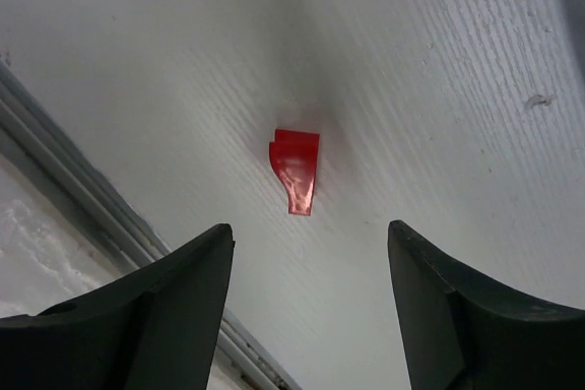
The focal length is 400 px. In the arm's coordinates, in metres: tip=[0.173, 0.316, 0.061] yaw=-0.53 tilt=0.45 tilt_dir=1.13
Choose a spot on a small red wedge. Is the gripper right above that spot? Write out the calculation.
Small red wedge: at (297, 168)
Where the gripper would land: (313, 201)
Error right in the image ≈ -0.006 m
Error up in the image ≈ 0.015 m
Image right, in the arm's axes = (cos(yaw), sin(yaw)) = (cos(-0.53), sin(-0.53)) = (0.863, -0.506)
Image up, in the arm's axes = (-sin(yaw), cos(yaw)) = (0.506, 0.863)
Move = error right × image right + error up × image up = -0.006 × (0.863, -0.506) + 0.015 × (0.506, 0.863) = (0.002, 0.016) m
Goal = tip + move = (0.173, 0.316) + (0.002, 0.016) = (0.175, 0.332) m
Distance to move = √(0.002² + 0.016²) = 0.016 m
Lined up (within 0.02 m)? 0.016 < 0.02, so yes
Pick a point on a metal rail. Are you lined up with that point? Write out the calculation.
Metal rail: at (89, 187)
Where the gripper would land: (313, 201)
Error right in the image ≈ -0.106 m
Error up in the image ≈ -0.001 m
Image right, in the arm's axes = (cos(yaw), sin(yaw)) = (cos(-0.53), sin(-0.53)) = (0.863, -0.506)
Image up, in the arm's axes = (-sin(yaw), cos(yaw)) = (0.506, 0.863)
Move = error right × image right + error up × image up = -0.106 × (0.863, -0.506) + (-0.001) × (0.506, 0.863) = (-0.092, 0.053) m
Goal = tip + move = (0.173, 0.316) + (-0.092, 0.053) = (0.081, 0.369) m
Distance to move = √((-0.092)² + 0.053²) = 0.106 m
Lined up (within 0.02 m)? 0.106 ≥ 0.02, so no
